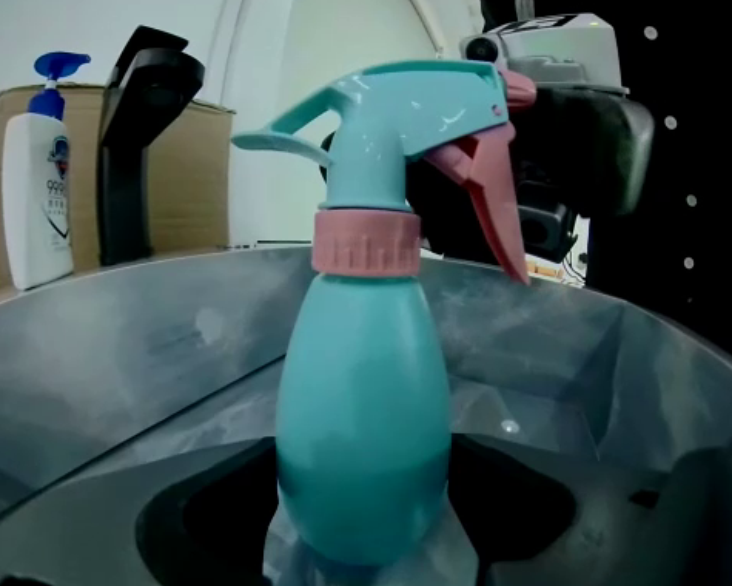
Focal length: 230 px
What's the distance from my viewpoint to the teal spray bottle at (362, 423)?
A) 4.4 inches
B) 2.1 inches
C) 3.1 inches
Answer:
B
Distance of the spot at (489, 278) from the lens?
A) 2.7 inches
B) 8.4 inches
C) 4.8 inches
D) 14.7 inches
Answer:
B
Order the spot at (460, 417) and the spot at (392, 514) by distance to the camera: which is closest?
A) the spot at (392, 514)
B) the spot at (460, 417)
Answer:
A
